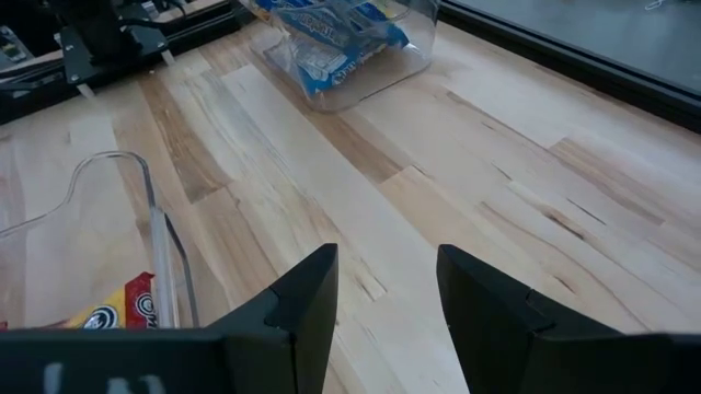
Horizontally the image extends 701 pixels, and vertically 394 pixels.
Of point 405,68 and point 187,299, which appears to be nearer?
point 187,299

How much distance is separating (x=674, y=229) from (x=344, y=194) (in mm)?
216

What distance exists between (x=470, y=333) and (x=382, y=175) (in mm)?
211

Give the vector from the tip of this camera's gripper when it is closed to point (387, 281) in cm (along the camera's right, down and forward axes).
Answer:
(1.0, 3.2, 11.6)

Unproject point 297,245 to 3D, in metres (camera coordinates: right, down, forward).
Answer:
(-0.040, 0.031, 0.252)

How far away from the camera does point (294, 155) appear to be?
315 millimetres

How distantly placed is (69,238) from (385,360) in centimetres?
27.0

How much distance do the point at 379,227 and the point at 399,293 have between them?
53 mm

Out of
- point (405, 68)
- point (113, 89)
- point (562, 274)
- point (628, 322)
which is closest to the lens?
point (628, 322)

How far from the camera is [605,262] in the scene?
0.699ft

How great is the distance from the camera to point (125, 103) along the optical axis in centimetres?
41.2

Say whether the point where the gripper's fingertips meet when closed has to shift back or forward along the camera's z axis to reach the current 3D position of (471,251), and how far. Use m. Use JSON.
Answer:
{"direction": "forward", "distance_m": 0.122}

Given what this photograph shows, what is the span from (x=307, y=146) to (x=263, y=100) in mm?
99

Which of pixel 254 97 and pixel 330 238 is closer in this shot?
pixel 330 238

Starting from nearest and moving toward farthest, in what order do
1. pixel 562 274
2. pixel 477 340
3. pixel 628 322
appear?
pixel 477 340 → pixel 628 322 → pixel 562 274

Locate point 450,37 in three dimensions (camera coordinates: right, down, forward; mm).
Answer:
(112, -191, 413)

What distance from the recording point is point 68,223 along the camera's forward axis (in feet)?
0.973

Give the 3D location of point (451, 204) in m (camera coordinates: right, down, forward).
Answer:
(0.071, 0.002, 0.259)

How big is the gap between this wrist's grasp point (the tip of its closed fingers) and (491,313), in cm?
4.2

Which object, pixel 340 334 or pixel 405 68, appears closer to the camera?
pixel 340 334

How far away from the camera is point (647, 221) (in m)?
0.227

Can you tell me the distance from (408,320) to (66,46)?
0.561 metres

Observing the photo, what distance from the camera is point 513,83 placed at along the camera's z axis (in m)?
0.343

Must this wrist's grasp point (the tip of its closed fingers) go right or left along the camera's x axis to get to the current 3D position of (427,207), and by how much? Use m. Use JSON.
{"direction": "right", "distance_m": 0.043}

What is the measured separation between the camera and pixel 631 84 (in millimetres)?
297

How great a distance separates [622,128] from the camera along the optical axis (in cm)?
28.6

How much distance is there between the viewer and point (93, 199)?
1.023ft
